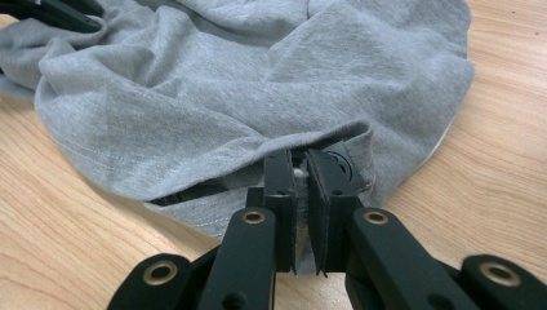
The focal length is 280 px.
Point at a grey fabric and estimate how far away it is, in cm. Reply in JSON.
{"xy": [173, 131], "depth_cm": 15.9}
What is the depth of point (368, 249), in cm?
6.0
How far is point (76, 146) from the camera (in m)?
0.16
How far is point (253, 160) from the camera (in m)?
0.12
